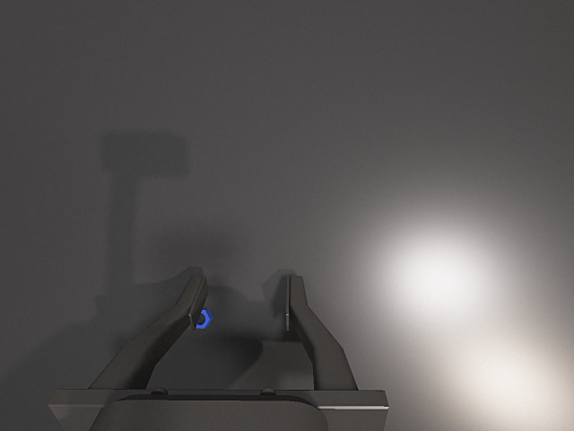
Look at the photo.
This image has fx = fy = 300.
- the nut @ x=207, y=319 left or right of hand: left
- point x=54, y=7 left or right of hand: left
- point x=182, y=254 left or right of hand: left
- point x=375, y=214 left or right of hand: right
